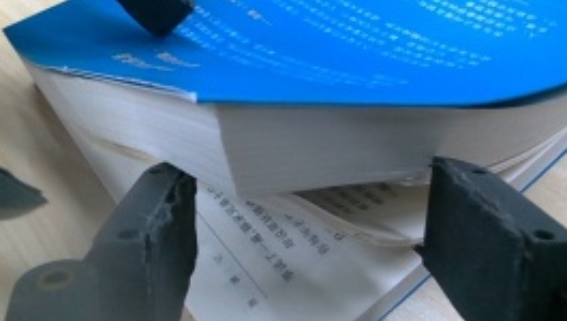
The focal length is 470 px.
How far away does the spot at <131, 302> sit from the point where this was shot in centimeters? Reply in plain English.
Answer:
Looks like 7.0 centimetres.
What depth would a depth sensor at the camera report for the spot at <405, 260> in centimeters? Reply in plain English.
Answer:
I'd say 12.4 centimetres.
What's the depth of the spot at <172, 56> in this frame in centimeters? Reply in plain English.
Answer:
Approximately 14.2 centimetres.
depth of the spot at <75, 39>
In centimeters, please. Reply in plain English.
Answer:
Looks like 17.1 centimetres.
